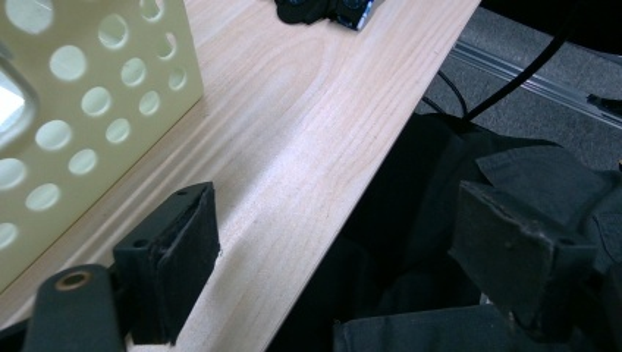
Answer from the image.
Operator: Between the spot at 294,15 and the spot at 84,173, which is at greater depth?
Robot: the spot at 294,15
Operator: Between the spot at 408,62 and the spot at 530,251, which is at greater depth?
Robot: the spot at 408,62
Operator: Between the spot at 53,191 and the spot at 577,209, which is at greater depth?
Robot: the spot at 577,209
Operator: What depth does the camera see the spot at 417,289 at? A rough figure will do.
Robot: 9 inches
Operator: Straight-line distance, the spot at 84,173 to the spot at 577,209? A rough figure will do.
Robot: 11 inches
